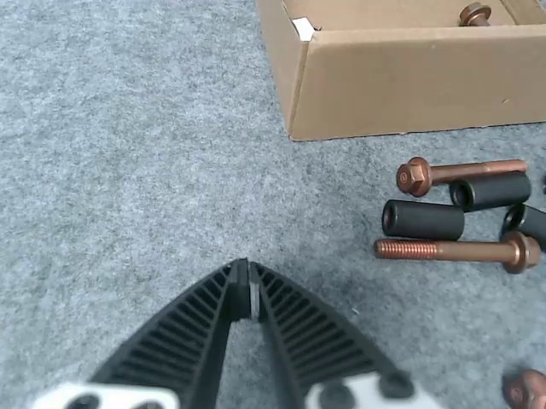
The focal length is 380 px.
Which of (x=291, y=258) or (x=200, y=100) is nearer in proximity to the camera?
(x=291, y=258)

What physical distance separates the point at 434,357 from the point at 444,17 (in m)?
0.233

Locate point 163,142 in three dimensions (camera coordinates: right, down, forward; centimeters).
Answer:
(-5.8, -3.3, 20.7)

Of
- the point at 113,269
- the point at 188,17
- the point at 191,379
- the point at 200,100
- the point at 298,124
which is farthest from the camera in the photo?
the point at 188,17

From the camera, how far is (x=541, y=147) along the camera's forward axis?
0.230m

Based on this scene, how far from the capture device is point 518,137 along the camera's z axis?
0.232 m

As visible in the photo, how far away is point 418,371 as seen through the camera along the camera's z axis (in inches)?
6.53

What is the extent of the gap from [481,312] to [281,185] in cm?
11.3

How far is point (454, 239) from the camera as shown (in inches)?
7.30

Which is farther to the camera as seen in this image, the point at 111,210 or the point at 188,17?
the point at 188,17

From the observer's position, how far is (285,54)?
19.3 cm

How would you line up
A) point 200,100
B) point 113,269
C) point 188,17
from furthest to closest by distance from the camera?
1. point 188,17
2. point 200,100
3. point 113,269

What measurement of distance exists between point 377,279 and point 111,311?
0.396ft

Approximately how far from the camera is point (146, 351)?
0.291 ft

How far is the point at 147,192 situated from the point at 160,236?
0.083ft

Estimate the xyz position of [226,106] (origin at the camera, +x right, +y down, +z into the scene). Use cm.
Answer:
(-2.6, -5.7, 22.4)

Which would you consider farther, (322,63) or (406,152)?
(406,152)

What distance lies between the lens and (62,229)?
18.1cm

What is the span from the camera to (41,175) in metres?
0.192

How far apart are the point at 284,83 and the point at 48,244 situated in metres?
0.140

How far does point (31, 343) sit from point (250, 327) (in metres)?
0.090

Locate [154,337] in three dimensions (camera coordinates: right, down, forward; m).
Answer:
(-0.028, 0.032, 0.094)

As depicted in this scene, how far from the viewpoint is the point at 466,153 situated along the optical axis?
22.3 cm
